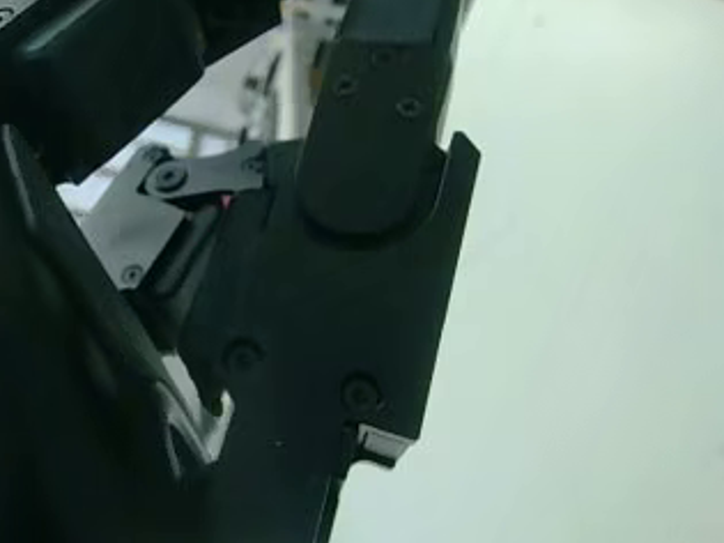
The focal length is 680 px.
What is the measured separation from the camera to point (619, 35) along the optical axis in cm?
32.4

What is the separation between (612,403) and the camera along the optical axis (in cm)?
28.4

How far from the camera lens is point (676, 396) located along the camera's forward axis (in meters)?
0.26

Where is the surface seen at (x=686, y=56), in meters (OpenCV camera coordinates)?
(0.117, -0.080, 0.284)

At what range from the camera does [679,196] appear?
0.894ft

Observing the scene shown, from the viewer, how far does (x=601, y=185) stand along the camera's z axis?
12.33 inches

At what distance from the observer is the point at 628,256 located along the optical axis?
290mm

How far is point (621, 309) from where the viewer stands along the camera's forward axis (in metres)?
0.29

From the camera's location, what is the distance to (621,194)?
0.30 meters

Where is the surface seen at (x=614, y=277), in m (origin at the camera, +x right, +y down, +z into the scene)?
(0.096, 0.002, 0.295)

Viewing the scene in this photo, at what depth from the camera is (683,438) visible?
0.822 feet
